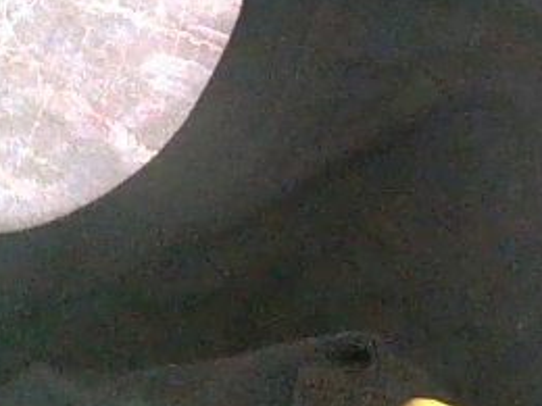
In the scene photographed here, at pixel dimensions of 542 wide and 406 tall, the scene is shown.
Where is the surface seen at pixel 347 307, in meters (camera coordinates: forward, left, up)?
(0.276, -0.026, -0.034)

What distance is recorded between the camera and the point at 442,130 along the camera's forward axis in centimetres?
27.9

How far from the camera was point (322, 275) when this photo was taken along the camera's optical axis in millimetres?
276

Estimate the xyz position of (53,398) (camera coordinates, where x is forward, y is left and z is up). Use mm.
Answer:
(259, 64, -58)

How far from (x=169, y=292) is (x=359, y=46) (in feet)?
0.34

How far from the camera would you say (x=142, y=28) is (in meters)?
0.28

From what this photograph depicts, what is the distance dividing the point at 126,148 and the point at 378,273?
9.4 cm

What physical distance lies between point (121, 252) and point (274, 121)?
0.07 metres

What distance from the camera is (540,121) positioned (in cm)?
27.9

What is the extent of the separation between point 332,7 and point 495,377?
13.9 centimetres

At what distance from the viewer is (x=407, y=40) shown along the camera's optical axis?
0.921ft

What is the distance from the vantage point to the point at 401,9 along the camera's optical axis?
281 millimetres

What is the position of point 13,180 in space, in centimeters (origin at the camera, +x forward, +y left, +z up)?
(27.9, 8.3, 0.8)

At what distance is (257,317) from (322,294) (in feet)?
0.07

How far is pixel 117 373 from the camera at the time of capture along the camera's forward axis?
270mm

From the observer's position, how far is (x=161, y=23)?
0.924 feet

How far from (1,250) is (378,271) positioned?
123 mm

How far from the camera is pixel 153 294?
276mm
